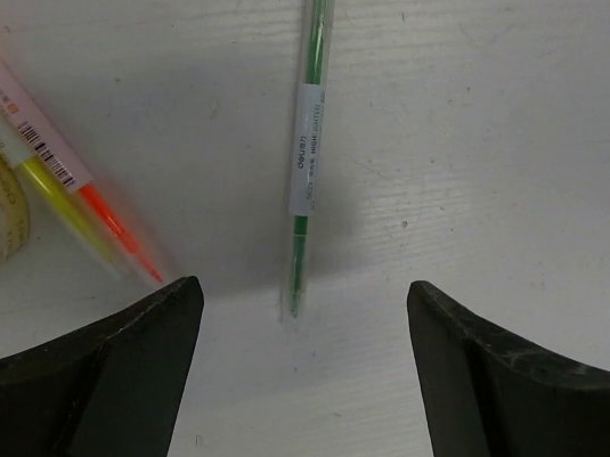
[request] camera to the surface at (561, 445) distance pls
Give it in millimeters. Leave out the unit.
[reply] 55
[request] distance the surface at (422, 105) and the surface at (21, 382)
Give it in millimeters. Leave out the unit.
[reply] 156
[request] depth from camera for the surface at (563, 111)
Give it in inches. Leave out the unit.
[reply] 7.1
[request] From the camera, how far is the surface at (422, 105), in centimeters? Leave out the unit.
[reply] 17.4
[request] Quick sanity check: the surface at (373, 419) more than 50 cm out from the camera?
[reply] nope
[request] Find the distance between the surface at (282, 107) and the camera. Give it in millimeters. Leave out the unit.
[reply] 168
